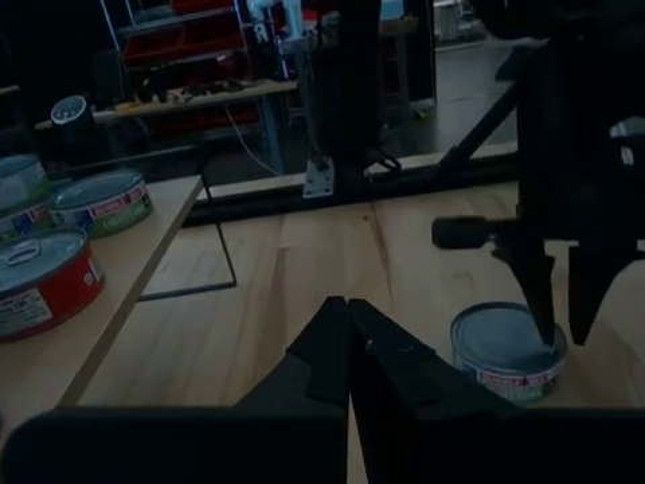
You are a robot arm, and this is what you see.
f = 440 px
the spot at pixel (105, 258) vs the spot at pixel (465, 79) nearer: the spot at pixel (105, 258)
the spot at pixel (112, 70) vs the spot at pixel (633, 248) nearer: the spot at pixel (633, 248)
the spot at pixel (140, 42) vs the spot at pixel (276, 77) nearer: the spot at pixel (276, 77)
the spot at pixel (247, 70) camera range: 9.8 feet
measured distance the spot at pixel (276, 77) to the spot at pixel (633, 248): 8.7 feet
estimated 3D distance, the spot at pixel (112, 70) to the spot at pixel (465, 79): 10.1 feet
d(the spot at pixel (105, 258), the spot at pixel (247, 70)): 9.7 feet
